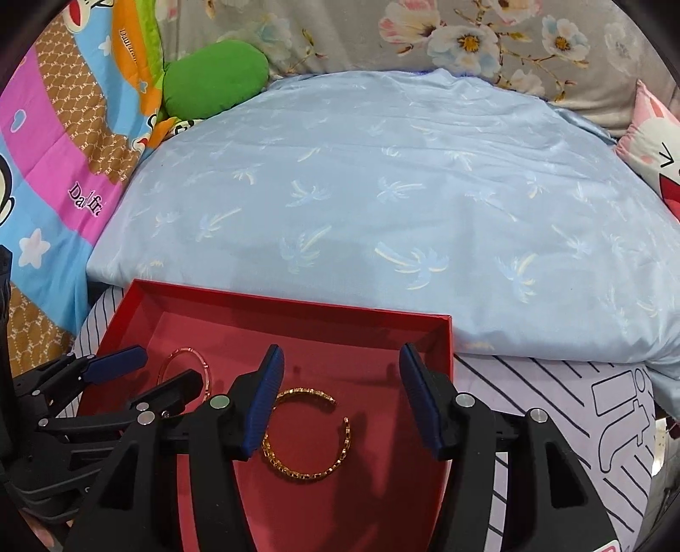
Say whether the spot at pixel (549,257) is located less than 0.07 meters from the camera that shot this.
no

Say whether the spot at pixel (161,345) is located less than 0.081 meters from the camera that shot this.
no

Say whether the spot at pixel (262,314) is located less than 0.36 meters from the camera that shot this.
yes

